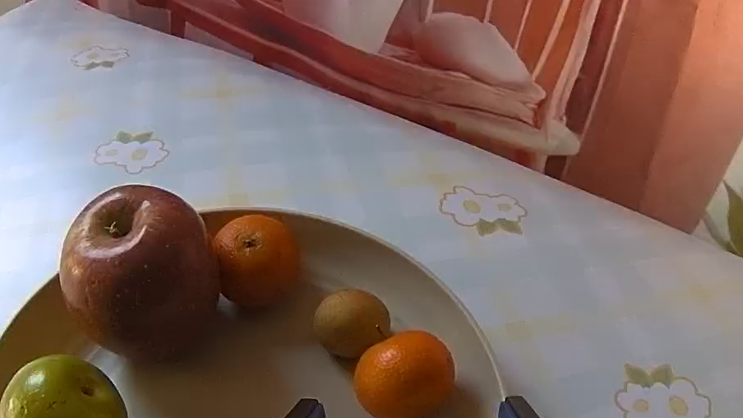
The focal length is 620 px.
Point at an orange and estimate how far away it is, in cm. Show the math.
Location: (257, 260)
Endpoints: (247, 215), (269, 307)
Size in pixels = √((269 - 247)² + (307 - 215)²) = 95 px
Actual size ≈ 3.8 cm
Depth = focal length × actual size / size in pixels = 620 × 3.8 / 95 = 24.8 cm
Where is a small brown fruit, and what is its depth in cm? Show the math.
Location: (352, 322)
Endpoints: (321, 344), (380, 299)
Size in pixels = √((380 - 321)² + (344 - 299)²) = 74 px
Actual size ≈ 2.9 cm
Depth = focal length × actual size / size in pixels = 620 × 2.9 / 74 = 24.3 cm
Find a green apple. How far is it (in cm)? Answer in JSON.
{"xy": [60, 416], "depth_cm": 17.3}
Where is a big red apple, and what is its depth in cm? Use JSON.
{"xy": [140, 272], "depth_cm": 19.3}
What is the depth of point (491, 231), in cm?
31.0
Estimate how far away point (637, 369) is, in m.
0.258
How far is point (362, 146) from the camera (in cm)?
34.9
